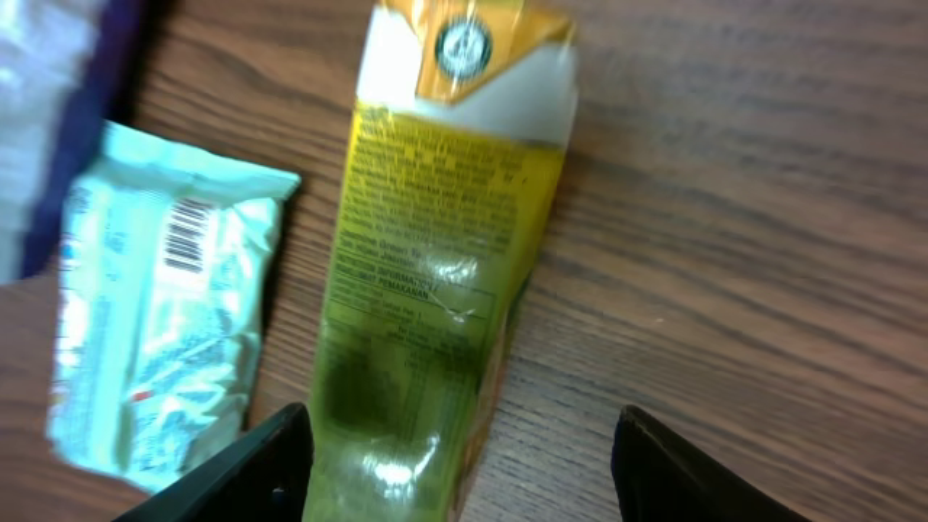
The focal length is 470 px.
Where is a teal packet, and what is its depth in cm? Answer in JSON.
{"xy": [171, 208], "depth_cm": 14.6}
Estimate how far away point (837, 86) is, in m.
0.118
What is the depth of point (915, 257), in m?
0.120
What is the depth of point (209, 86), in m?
0.161
